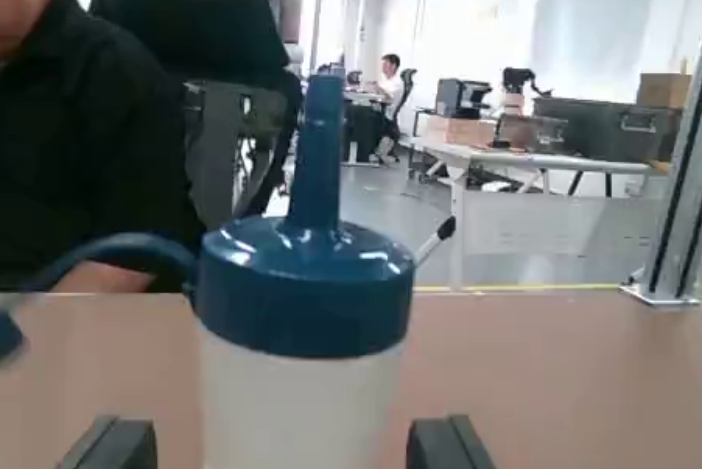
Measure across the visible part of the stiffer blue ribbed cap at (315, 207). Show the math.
Physical size ≈ 6.3 cm
Endpoints: (295, 356), (334, 76)
Size in pixels = √((334 - 295)² + (356 - 76)²) = 283 px
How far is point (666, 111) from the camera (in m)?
2.395
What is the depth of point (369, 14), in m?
5.734
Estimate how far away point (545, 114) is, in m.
2.493
